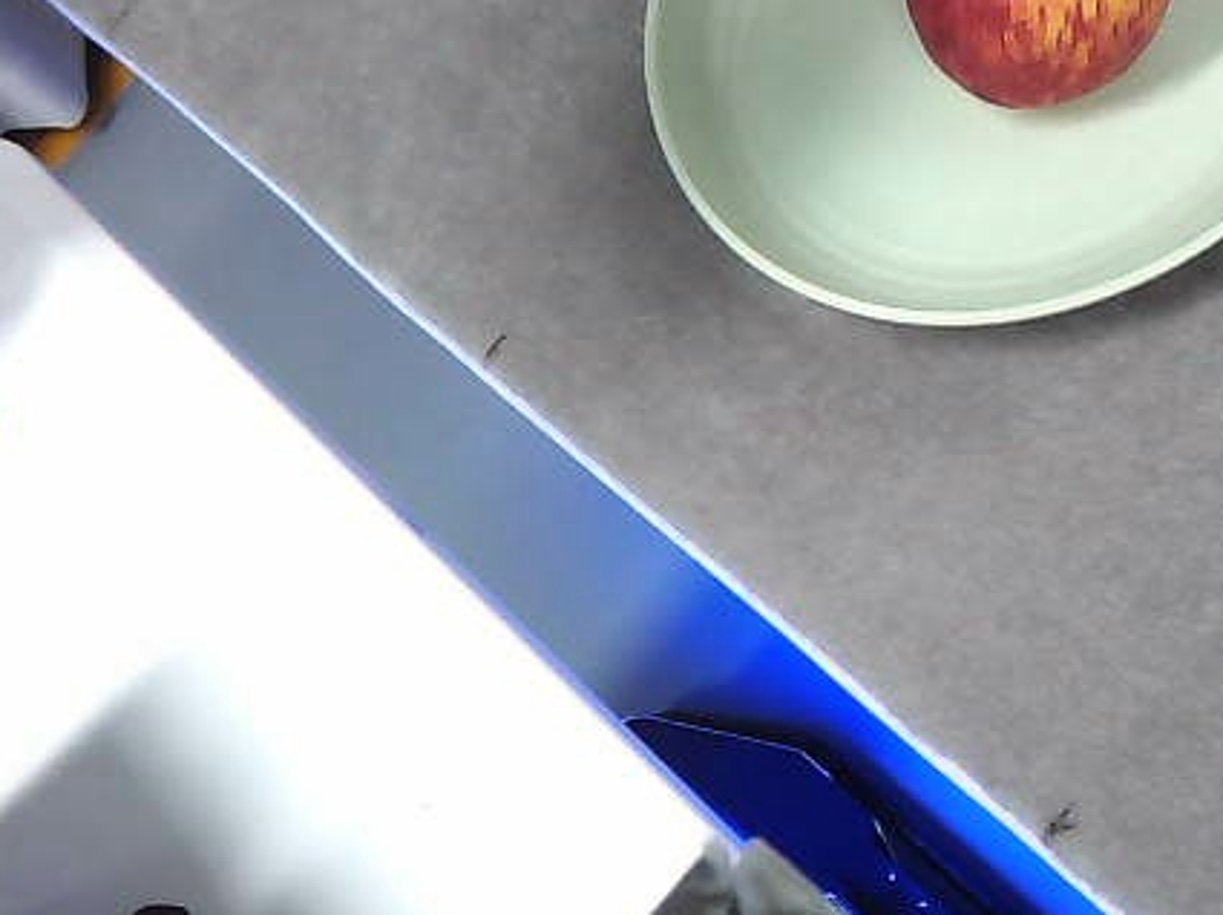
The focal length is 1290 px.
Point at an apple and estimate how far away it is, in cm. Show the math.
Position in the image: (1037, 12)
Opposite edges: (916, 28), (1158, 28)
Span in the image = 1158 − 916 = 242 px
Physical span ≈ 6.0 cm
Distance = focal length × physical span / span in the image = 1290 × 6.0 / 242 = 32.0 cm
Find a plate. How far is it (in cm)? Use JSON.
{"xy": [887, 179], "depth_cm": 36.9}
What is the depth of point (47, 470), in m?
0.44
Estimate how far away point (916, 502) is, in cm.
34.7
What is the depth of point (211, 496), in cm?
41.6
